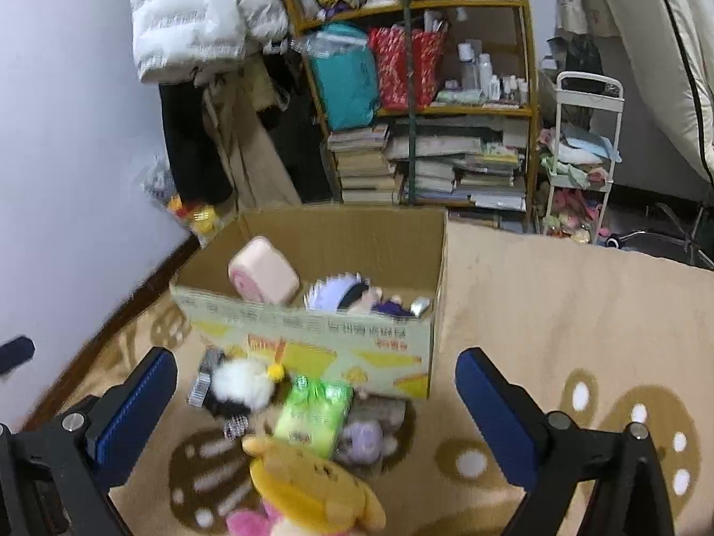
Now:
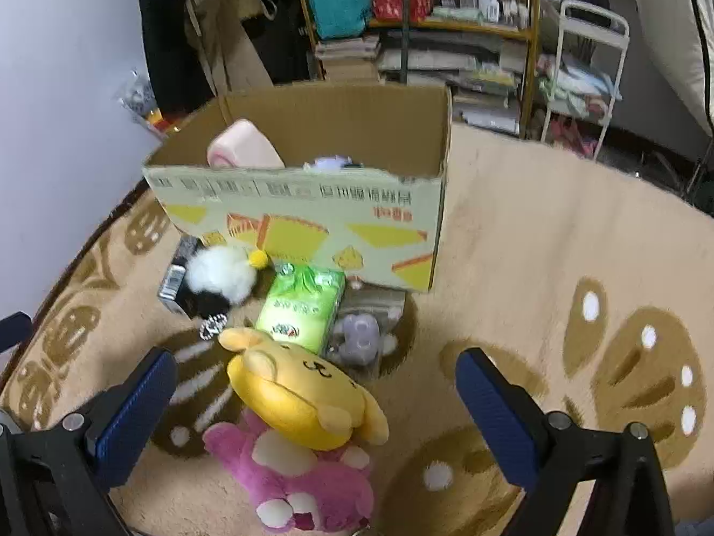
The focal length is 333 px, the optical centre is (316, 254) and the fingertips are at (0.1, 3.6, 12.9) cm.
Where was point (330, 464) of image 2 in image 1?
out of view
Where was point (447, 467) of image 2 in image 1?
out of view
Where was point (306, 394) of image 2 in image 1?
[315, 494]
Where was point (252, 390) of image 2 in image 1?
[269, 488]
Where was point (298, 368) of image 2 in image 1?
[309, 472]
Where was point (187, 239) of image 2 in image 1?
[211, 349]
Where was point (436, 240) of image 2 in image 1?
[429, 363]
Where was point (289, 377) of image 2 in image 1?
[300, 479]
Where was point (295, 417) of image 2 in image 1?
[305, 510]
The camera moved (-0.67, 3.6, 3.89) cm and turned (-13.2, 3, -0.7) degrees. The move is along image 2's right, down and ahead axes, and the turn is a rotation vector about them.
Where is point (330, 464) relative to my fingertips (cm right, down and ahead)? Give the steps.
Match in image 1: out of view, so can't triangulate
Depth by eye ≈ 16.7 cm
Right of the camera ≈ 0.8 cm
Down from the camera ≈ 12.3 cm
From the fingertips = (right, down, depth) − fingertips = (0.8, 12.3, 16.7) − (0.1, 3.6, 12.9) = (0.7, 8.7, 3.8) cm
Between the fingers? no
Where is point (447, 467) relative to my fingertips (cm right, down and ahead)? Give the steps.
Match in image 1: out of view, so can't triangulate
Depth by eye ≈ 17.9 cm
Right of the camera ≈ 8.9 cm
Down from the camera ≈ 14.5 cm
From the fingertips = (right, down, depth) − fingertips = (8.9, 14.5, 17.9) − (0.1, 3.6, 12.9) = (8.8, 10.9, 5.0) cm
Between the fingers? no
